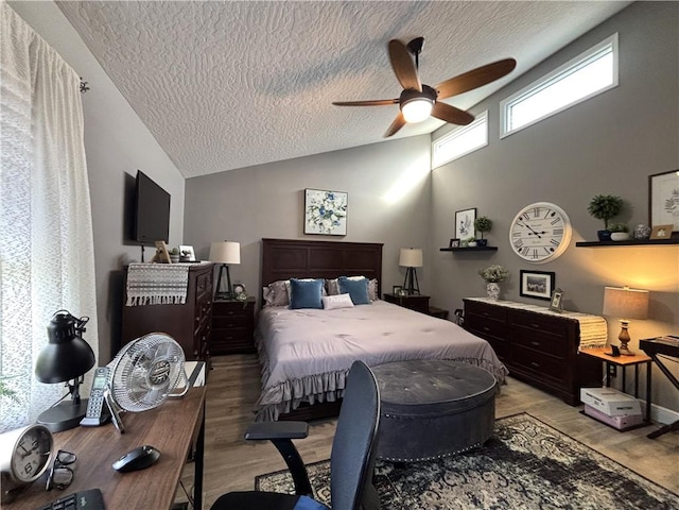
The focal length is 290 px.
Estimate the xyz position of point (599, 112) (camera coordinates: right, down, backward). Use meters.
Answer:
(2.63, -1.44, -2.96)

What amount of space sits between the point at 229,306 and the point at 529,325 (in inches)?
143

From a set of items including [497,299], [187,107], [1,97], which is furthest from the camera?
[497,299]

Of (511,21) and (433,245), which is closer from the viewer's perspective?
(511,21)

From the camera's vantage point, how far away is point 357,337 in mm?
2611

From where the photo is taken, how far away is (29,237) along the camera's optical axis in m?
1.12

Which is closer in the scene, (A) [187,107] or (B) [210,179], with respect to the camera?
(A) [187,107]

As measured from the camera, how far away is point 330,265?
4816 mm

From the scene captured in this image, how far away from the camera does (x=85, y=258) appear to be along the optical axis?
4.71ft

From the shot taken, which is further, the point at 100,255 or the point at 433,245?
the point at 433,245

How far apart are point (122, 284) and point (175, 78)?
1.46 metres

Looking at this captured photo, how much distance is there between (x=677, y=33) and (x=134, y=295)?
4.71 m

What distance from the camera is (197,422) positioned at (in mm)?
1183

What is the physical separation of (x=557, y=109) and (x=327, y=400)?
13.0 feet

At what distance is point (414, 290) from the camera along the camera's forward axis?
17.2 feet

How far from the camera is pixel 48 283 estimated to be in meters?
1.21

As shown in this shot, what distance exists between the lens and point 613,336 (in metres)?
2.82

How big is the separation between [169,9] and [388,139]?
4169mm

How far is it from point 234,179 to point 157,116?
6.82 ft

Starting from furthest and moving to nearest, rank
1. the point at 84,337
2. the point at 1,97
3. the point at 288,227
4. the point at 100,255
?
the point at 288,227, the point at 100,255, the point at 84,337, the point at 1,97

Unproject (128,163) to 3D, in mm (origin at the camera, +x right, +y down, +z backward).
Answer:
(-1560, -680, -2166)

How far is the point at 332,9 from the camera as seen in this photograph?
5.45 feet

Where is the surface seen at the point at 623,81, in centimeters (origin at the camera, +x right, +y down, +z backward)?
(268, -164, -276)
